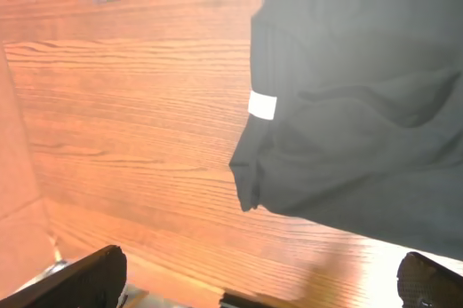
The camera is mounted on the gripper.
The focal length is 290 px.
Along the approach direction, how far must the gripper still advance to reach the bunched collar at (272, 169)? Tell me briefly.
8.8 inches forward.
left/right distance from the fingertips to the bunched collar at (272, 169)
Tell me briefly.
0.3 inches to the right or so.
